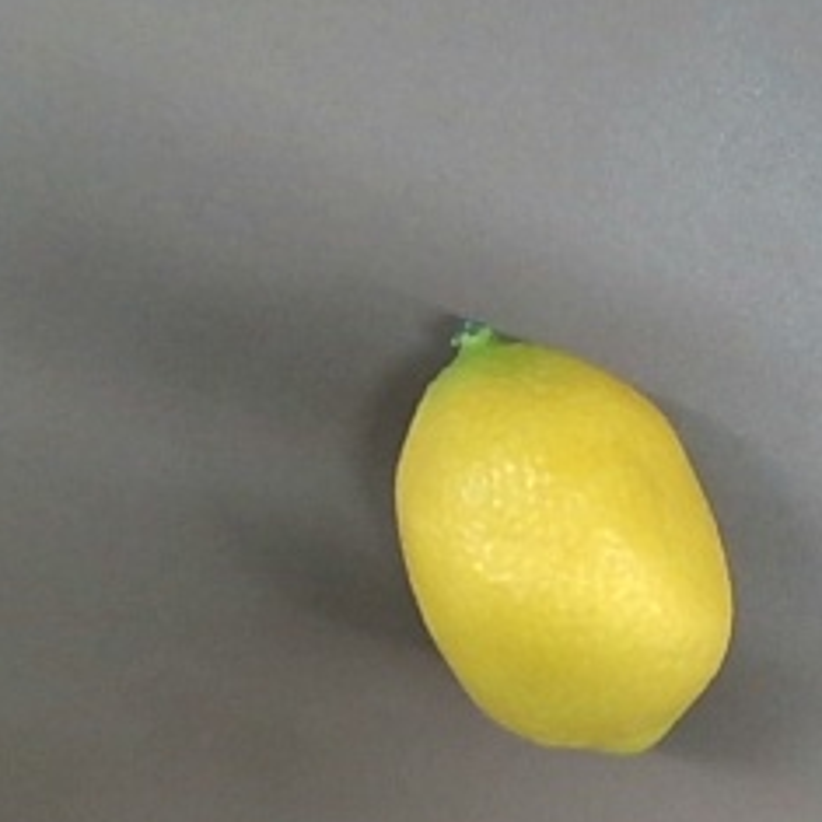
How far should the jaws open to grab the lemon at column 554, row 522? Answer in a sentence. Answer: I'd put it at 7.4 cm.
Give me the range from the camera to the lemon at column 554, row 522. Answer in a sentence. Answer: That's 25.7 cm.
